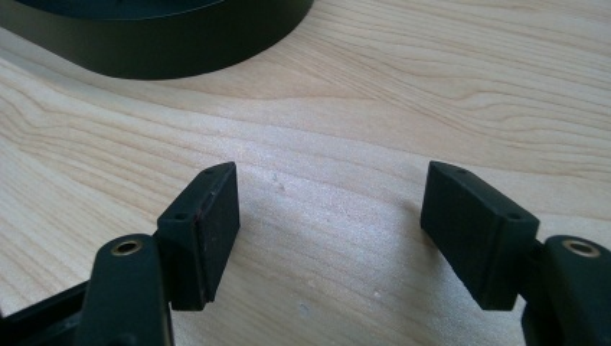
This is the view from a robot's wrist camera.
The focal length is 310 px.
- What's the distance to the surface at <234, 260> from the camera position, in centimeters?
= 10.0
- Quick one: depth of the tray wall near <172, 49>, in centimeters?
= 12.5
- Could you check which is nearer to the camera, the surface at <444, 201> or the surface at <552, 105>?
= surface at <444, 201>
- What is the depth value of the surface at <402, 38>, in centimeters?
= 14.9
- Which has the lower depth value, the surface at <287, 286> or the surface at <359, 56>?
= surface at <287, 286>
- How far does the surface at <55, 15> lie from the point of view of this shot, in centimeters?
= 11.6
